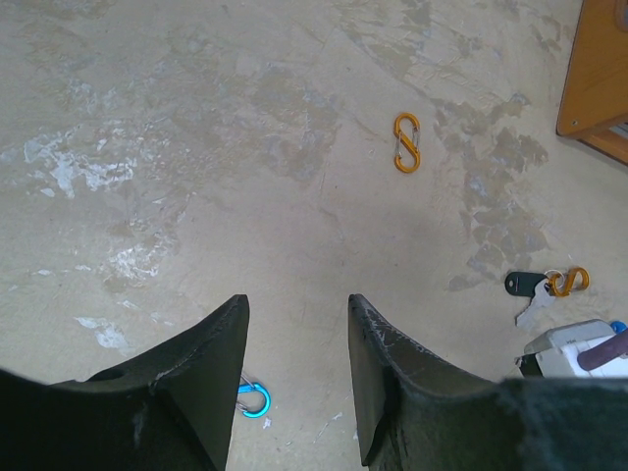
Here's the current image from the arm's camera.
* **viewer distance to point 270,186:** 29.3cm
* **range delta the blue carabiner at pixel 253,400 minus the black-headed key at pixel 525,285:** -6.9cm
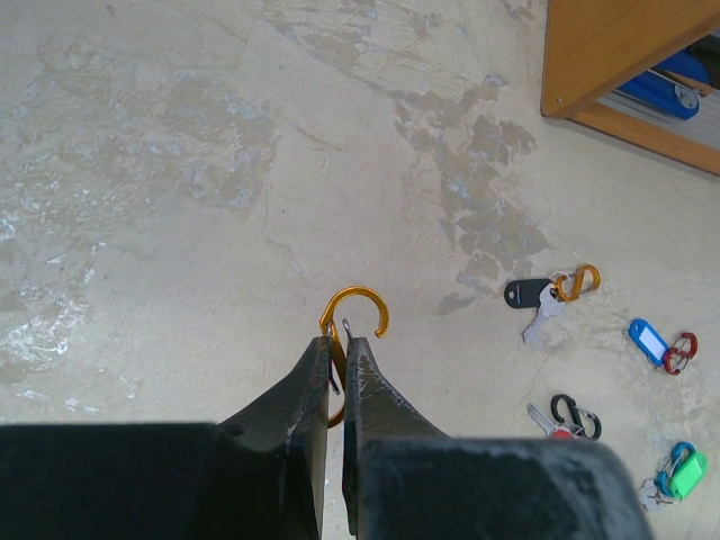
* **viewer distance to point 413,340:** 31.0cm
